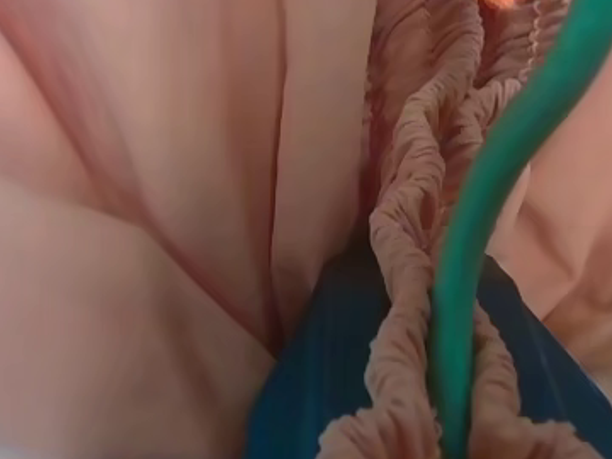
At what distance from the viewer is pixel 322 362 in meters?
0.064

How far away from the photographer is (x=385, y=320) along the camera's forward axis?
63 mm

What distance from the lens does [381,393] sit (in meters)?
0.059

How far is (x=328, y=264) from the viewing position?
2.78 inches

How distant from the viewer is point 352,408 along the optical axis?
0.198ft

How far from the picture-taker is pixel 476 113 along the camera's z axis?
0.077 metres

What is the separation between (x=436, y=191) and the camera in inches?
2.79
